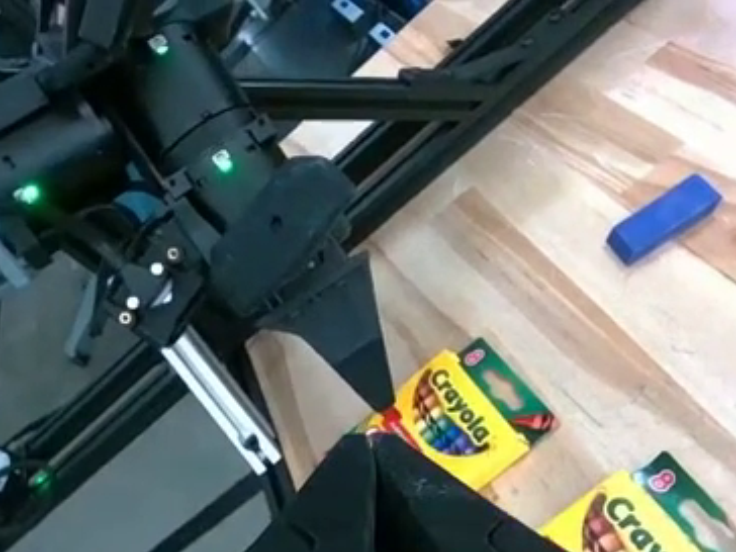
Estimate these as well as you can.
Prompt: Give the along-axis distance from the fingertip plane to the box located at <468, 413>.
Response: Approx. 7.9 inches.

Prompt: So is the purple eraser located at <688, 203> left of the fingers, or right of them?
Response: Right.

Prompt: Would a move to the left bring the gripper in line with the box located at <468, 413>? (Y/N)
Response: N.

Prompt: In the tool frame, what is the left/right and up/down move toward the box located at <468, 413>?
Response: Right by 2.5 inches and down by 3.2 inches.

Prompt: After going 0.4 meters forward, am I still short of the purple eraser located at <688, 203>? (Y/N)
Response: N.

